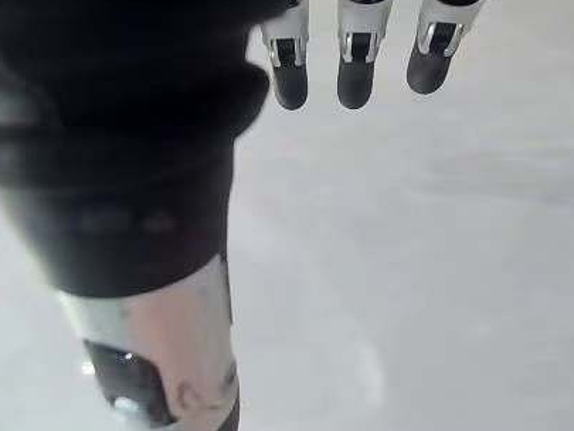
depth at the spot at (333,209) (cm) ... 19
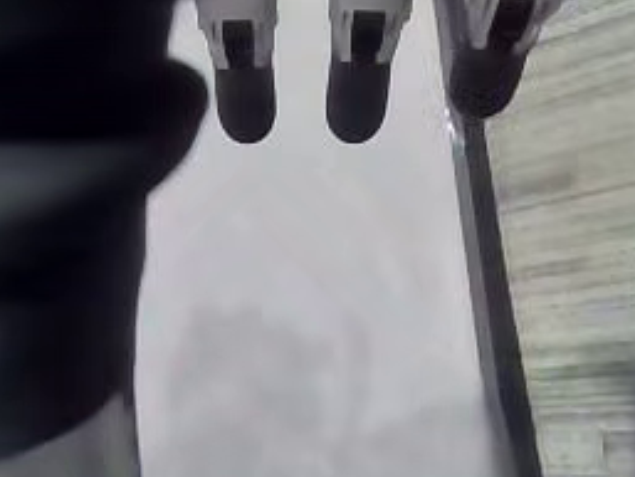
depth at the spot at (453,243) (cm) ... 65
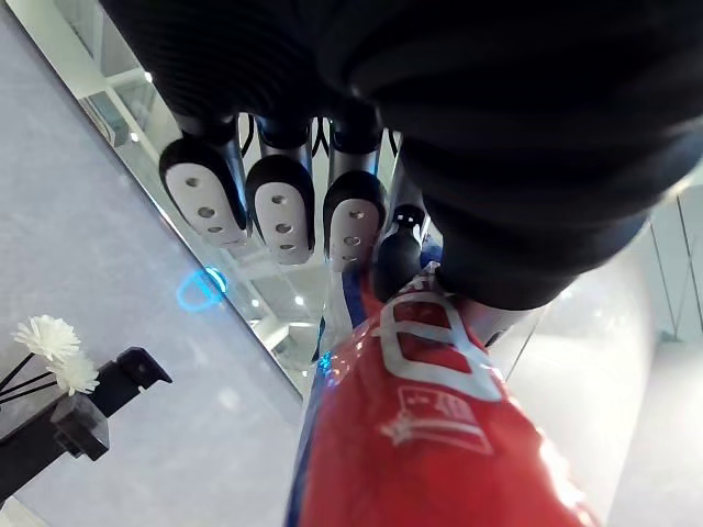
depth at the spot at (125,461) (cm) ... 36
